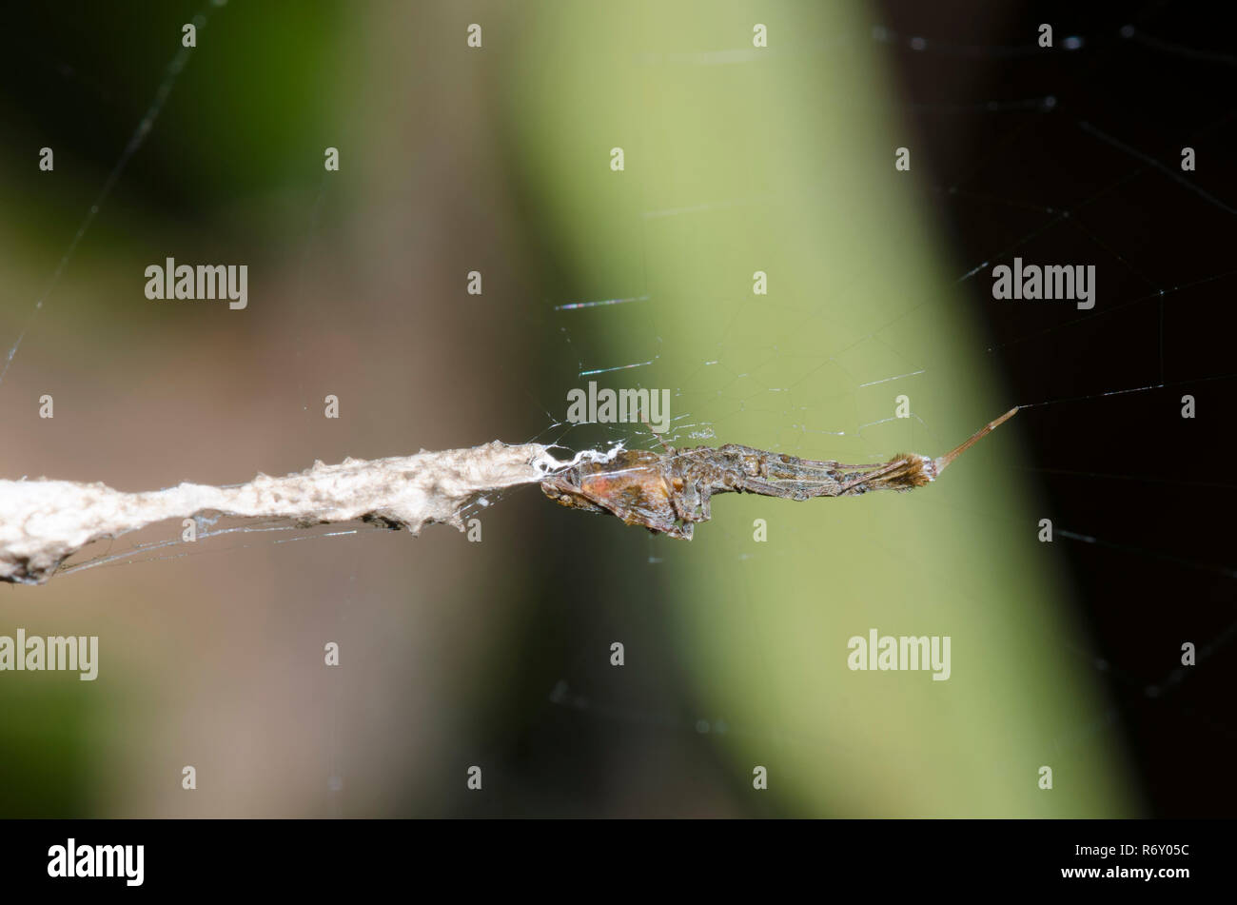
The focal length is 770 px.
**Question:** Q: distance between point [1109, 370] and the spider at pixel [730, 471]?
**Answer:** 1.9 cm

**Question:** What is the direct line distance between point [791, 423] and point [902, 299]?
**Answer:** 0.7 cm

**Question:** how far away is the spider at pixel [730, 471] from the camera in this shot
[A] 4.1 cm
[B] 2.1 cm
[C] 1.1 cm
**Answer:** B

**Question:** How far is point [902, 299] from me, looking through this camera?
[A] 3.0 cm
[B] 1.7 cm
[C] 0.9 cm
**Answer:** A

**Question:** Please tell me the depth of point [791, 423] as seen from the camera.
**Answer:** 2.9 cm

